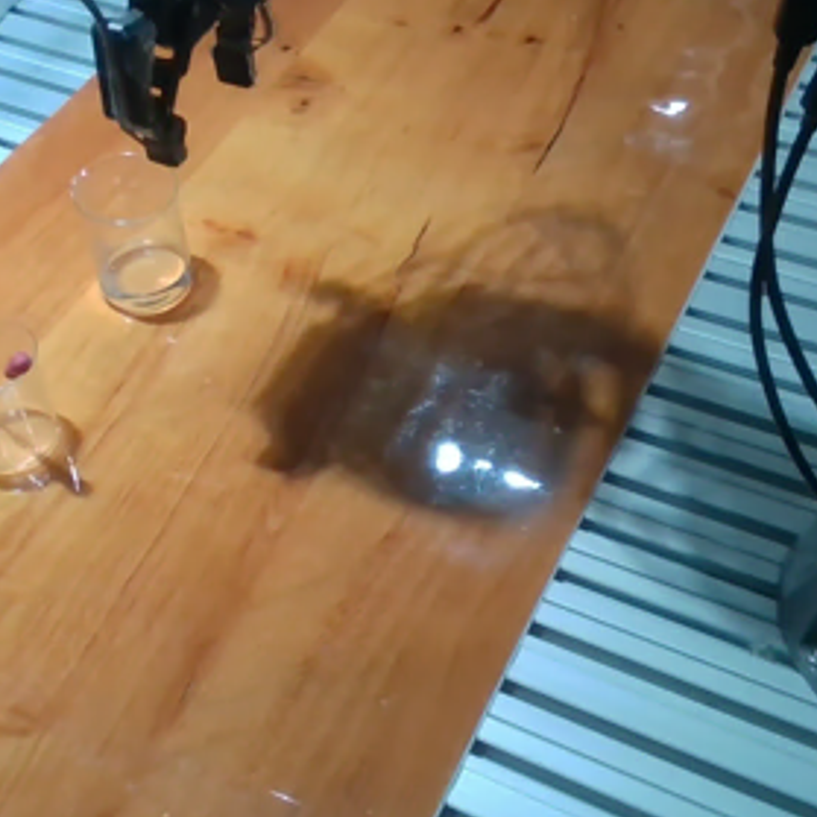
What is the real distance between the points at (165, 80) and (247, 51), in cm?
9.3
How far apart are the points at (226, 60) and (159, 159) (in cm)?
9.9
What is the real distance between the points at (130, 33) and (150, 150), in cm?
9.1
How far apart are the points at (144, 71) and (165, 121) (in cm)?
4.7
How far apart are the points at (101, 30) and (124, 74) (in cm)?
2.6
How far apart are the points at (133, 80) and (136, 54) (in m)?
0.016
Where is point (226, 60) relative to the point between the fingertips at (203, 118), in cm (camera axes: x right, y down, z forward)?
1.3, -4.1, 1.6
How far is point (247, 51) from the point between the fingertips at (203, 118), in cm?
5.1
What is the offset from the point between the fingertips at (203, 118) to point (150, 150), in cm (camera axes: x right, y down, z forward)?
-2.6, 2.7, -4.0
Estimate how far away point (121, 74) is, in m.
0.739
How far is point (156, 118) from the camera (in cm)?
77.7
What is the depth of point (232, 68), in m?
0.859
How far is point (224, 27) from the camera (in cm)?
83.9
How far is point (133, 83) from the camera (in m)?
0.740
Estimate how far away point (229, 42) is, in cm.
84.4
